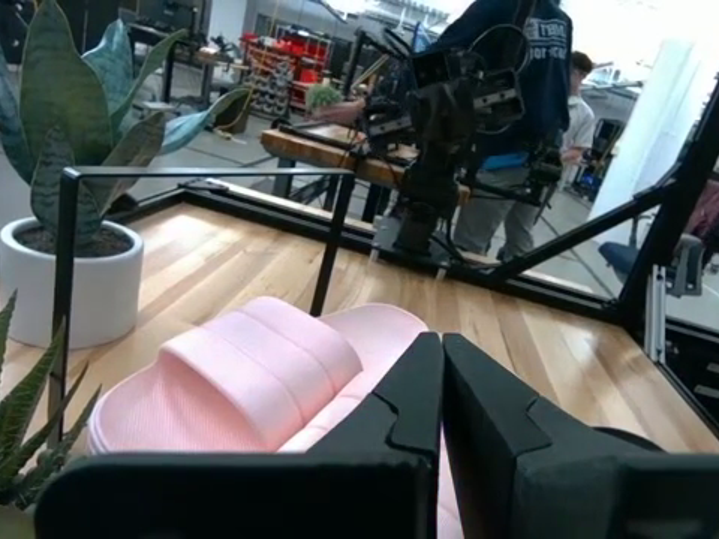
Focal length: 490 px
**I need to know if the table at column 315, row 151 is closer than 1 m to the camera.
A. Yes
B. No**
B. No

**What's the depth to the pink slides at column 265, row 367?
A. 0.25 m
B. 0.41 m**
A. 0.25 m

**Say the depth of the point at column 24, row 292.
A. 0.67 m
B. 0.37 m**
B. 0.37 m

**depth of the point at column 312, row 53
A. 2.75 m
B. 4.48 m**
B. 4.48 m

**In this picture, how far from the camera is the point at column 217, row 47?
A. 4.71 m
B. 9.61 m
C. 2.30 m**
A. 4.71 m

